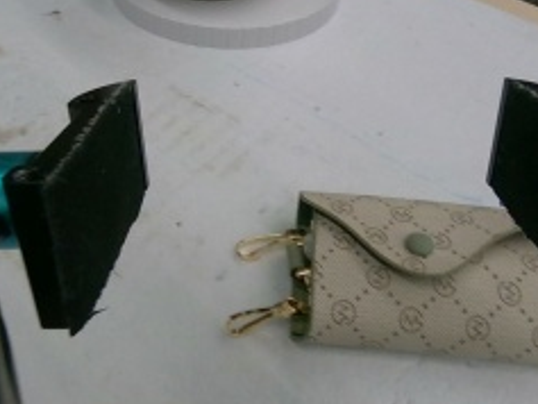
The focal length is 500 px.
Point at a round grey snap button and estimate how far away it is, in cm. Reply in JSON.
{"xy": [418, 243], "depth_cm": 17.9}
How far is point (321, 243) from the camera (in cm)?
18.5
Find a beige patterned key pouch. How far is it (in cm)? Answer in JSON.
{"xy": [425, 278], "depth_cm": 17.8}
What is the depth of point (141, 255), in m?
0.202
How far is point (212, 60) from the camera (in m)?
0.301
